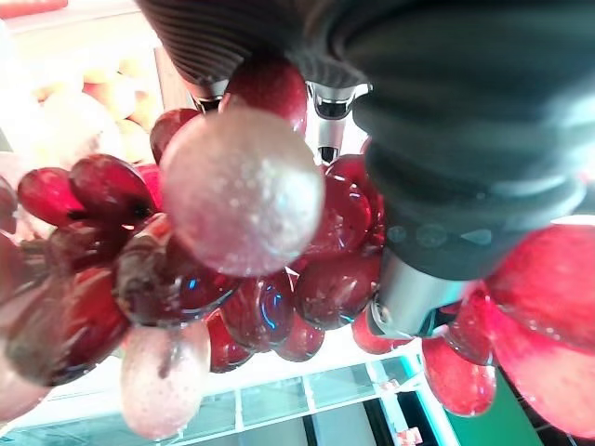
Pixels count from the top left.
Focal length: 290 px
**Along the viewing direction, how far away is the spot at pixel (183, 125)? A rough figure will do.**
approx. 8 cm

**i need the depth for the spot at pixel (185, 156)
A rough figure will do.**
approx. 6 cm

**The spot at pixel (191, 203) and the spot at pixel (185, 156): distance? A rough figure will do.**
approx. 1 cm

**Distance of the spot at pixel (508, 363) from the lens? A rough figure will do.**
approx. 7 cm

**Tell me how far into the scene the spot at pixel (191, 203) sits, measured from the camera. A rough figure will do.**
approx. 6 cm

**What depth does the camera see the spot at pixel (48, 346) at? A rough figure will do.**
approx. 6 cm

